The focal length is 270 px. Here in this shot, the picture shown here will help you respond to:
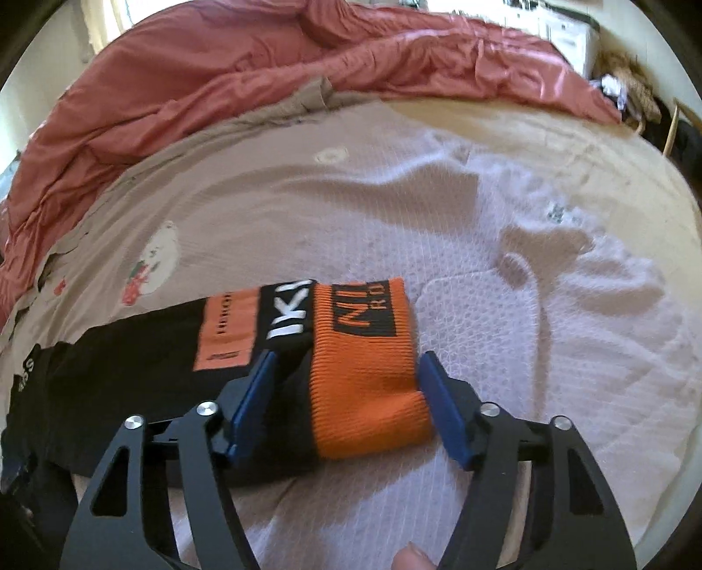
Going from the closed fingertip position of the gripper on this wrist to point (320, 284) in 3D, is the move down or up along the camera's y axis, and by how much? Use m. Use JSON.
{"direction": "up", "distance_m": 0.039}

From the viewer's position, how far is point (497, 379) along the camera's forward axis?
0.10 metres

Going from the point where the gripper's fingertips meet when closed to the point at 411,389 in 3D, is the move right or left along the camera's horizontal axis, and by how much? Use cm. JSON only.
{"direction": "right", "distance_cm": 2.6}

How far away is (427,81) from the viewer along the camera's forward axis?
34.8 centimetres

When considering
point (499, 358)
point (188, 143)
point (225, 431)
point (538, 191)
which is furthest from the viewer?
point (188, 143)

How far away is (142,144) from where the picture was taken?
32.9 centimetres

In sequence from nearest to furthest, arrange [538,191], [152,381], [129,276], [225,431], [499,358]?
[225,431] < [499,358] < [152,381] < [538,191] < [129,276]

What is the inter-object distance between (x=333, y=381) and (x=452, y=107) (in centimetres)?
39.9

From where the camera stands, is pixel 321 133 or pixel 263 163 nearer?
pixel 263 163

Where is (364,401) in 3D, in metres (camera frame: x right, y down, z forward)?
(0.006, 0.045, 0.102)

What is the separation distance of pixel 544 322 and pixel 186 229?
288 millimetres

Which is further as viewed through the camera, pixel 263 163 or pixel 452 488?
pixel 263 163

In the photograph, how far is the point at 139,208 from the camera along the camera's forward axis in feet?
0.98

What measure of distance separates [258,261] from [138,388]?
0.13 m

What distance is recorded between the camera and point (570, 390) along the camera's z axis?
0.09m

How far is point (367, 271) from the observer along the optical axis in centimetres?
15.9

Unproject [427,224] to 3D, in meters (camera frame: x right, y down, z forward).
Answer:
(0.052, -0.042, 0.171)

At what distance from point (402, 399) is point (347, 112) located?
377 mm

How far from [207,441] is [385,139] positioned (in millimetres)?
285

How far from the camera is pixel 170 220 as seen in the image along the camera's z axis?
240 millimetres

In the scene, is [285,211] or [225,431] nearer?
[225,431]

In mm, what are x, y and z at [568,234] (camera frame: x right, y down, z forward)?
(142, -35, 128)

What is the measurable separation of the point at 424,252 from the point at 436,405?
9.8 cm

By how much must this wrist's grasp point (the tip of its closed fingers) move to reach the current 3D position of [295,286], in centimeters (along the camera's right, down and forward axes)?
(-3.0, -3.7, 1.8)

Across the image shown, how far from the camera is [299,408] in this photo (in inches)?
4.04

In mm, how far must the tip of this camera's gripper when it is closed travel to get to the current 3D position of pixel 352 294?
35

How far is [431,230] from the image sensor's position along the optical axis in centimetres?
16.7
